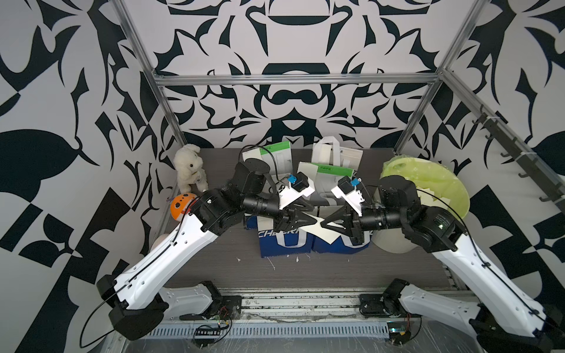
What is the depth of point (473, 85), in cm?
80.6
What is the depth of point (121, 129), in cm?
78.3
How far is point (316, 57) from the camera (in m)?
0.914
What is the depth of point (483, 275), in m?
0.398
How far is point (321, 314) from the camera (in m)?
0.742
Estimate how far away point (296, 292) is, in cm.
80.3
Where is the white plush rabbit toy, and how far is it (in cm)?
(189, 163), 92.9 cm
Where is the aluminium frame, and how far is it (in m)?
(433, 77), 0.959 m
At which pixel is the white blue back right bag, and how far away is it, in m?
(326, 150), 0.894 m
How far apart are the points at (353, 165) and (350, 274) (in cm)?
41.6
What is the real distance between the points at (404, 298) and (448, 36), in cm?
95.5
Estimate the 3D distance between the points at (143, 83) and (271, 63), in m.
0.532
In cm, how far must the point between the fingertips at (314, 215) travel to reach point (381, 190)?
17.3
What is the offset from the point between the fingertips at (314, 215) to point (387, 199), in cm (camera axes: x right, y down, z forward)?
14.1, -5.4, -9.4
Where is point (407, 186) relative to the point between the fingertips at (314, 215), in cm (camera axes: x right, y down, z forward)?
16.8, -8.2, -12.0
